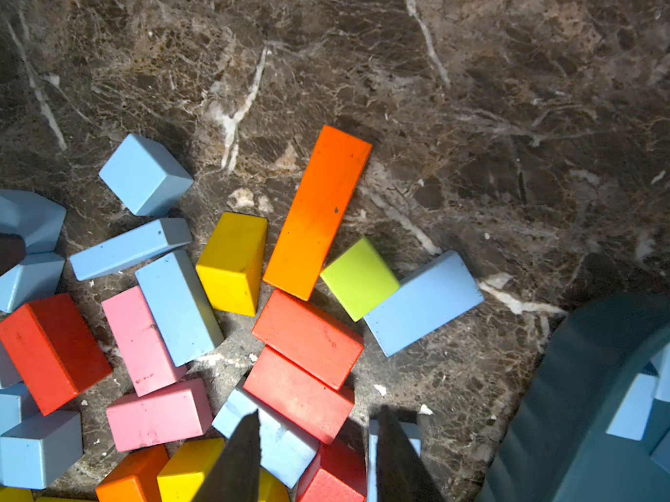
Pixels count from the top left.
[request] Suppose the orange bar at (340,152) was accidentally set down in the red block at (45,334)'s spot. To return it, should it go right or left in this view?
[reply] right
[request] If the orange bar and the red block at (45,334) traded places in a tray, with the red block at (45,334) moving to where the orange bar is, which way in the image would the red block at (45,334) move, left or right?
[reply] right
